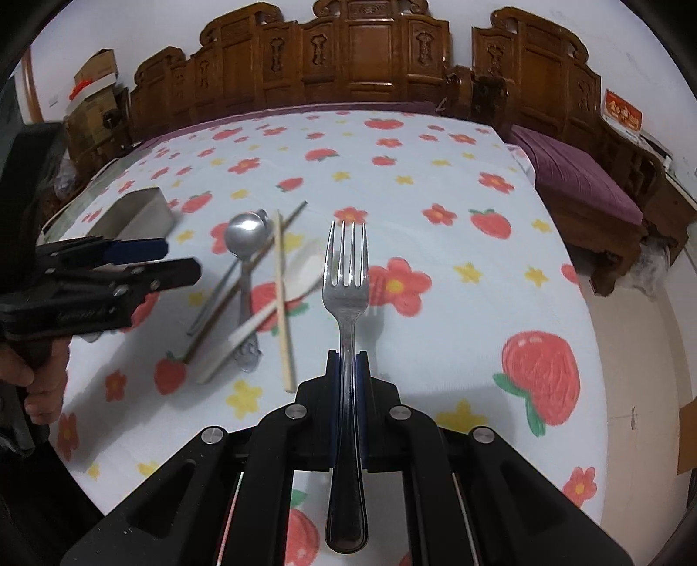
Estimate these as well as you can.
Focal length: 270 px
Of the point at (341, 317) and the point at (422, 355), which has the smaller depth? The point at (341, 317).
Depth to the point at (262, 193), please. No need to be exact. About 12 in.
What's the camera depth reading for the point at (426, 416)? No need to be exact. About 3 in.
